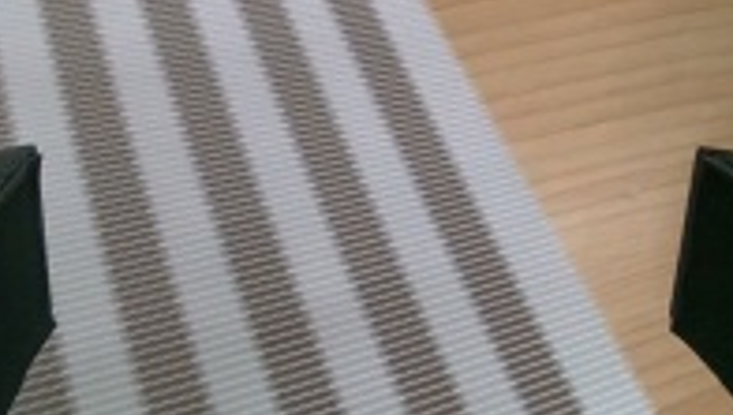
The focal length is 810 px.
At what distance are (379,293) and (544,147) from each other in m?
0.059

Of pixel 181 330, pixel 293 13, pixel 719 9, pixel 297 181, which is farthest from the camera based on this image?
pixel 719 9

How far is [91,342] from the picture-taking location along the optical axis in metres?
0.143

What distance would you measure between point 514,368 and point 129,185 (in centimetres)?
8.4

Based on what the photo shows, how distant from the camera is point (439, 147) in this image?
0.186 m

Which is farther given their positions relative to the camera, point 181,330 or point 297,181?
point 297,181

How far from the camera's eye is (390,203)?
0.174 metres

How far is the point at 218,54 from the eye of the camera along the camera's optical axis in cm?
18.2

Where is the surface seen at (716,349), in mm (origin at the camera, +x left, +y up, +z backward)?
(-39, -16, -96)

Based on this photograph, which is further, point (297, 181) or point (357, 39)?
point (357, 39)

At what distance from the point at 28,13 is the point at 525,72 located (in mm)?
120

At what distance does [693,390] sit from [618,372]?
17 millimetres

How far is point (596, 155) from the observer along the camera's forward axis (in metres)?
0.198

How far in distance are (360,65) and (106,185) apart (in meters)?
0.067

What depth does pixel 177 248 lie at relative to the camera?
0.513ft

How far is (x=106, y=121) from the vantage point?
165 millimetres

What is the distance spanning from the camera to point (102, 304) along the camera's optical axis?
0.482ft

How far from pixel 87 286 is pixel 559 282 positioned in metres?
0.096

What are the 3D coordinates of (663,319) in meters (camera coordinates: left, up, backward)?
(-0.062, -0.023, -0.180)

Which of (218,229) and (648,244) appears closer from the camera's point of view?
(218,229)

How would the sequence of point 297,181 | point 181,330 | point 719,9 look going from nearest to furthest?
point 181,330 < point 297,181 < point 719,9

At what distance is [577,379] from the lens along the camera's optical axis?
0.166 m

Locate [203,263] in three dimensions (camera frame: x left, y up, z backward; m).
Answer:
(0.032, -0.011, -0.156)
